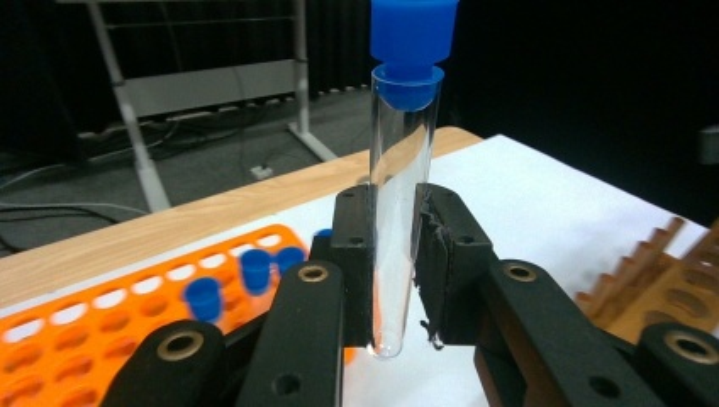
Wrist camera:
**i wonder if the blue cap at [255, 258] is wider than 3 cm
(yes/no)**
No.

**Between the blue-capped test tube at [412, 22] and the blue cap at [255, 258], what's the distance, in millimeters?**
146 mm

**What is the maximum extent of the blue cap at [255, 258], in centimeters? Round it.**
2 cm end to end.

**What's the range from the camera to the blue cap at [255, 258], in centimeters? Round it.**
About 18 cm.

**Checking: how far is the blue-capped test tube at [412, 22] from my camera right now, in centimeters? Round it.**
Roughly 5 cm from the viewpoint.

